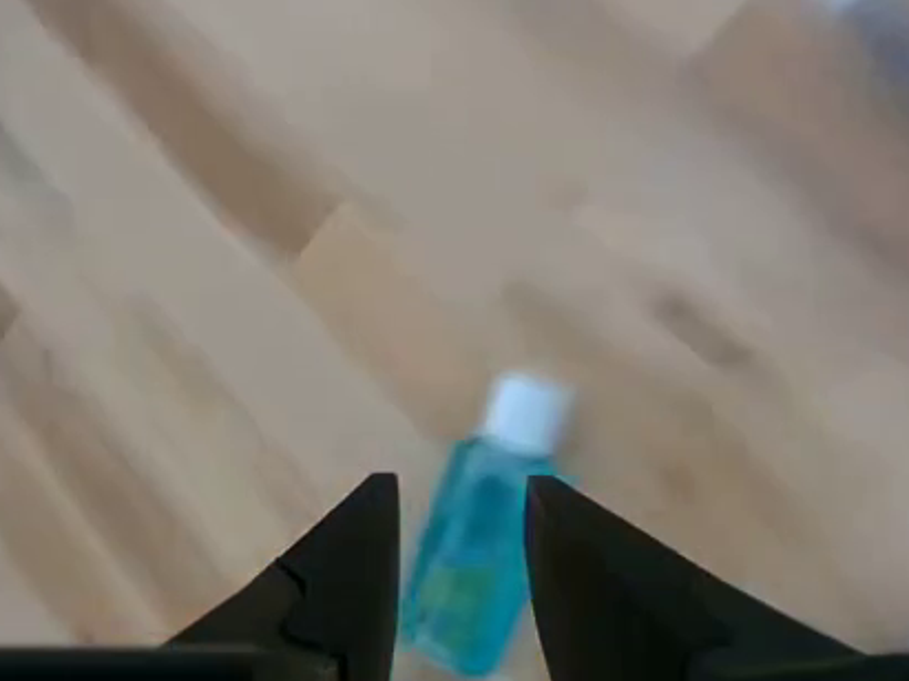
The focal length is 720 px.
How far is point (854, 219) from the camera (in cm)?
18.6
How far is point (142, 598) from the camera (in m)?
0.28
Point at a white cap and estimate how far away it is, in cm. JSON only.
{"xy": [529, 403], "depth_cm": 20.2}
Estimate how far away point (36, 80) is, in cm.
29.3
